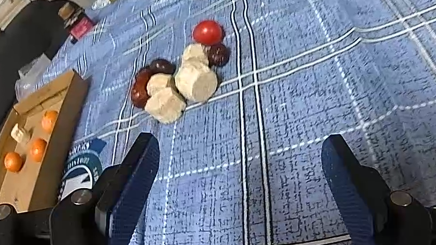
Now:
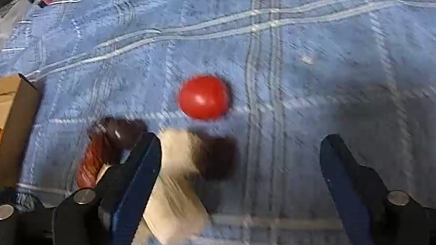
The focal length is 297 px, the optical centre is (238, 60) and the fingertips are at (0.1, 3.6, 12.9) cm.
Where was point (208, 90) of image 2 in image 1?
[210, 26]
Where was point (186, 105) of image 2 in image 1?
[198, 35]
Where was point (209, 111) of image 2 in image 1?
[212, 36]
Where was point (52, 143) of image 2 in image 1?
[104, 104]
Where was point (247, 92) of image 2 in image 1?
[233, 26]
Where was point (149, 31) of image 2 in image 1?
[168, 22]
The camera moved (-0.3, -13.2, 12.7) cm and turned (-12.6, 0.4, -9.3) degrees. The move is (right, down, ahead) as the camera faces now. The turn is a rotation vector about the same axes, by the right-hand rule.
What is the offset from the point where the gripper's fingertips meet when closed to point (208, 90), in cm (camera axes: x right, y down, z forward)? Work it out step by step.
Match in image 1: (210, 26)
Lens distortion: small
With the camera's turn undone = (210, 26) rotated by (12.6, -0.4, 9.3) degrees = (218, -47)
Parallax in y = -47 − 90 = -137 px
Pixels from centre = -47 − 60 = -107 px
Depth = (focal length × move down − pixels from centre × move ahead) ÷ parallax = (297 × (-13.2) − (-107) × 12.7) ÷ (-137) = (-3920.4 − (-1358.9)) ÷ (-137) = -2561.5 ÷ (-137) = 18.7 cm
Right of the camera = (x − centre x) × depth ÷ focal length = (208 − 238) × 18.7 ÷ 297 = -1.9 cm
Down from the camera = (y − centre y) × depth ÷ focal length = (90 − 60) × 18.7 ÷ 297 = 1.9 cm
Offset = (right, down, depth) − fingertips = (-1.9, 1.9, 18.7) − (0.1, 3.6, 12.9) = (-2.0, -1.7, 5.8) cm
Is that point where the fingertips would close? no
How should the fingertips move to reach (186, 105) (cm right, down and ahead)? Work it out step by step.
Match in image 1: (198, 35)
Lens distortion: small
With the camera's turn undone = (198, 35) rotated by (12.6, -0.4, 9.3) degrees = (204, -40)
Parallax in y = -40 − 105 = -145 px
Pixels from centre = -40 − 60 = -100 px
Depth = (focal length × move down − pixels from centre × move ahead) ÷ parallax = (297 × (-13.2) − (-100) × 12.7) ÷ (-145) = (-3920.4 − (-1270)) ÷ (-145) = -2650.4 ÷ (-145) = 18.3 cm
Right of the camera ≈ -3.3 cm
Down from the camera ≈ 2.9 cm
Offset = (right, down, depth) − fingertips = (-3.3, 2.9, 18.3) − (0.1, 3.6, 12.9) = (-3.4, -0.7, 5.4) cm
Is that point where the fingertips would close? no
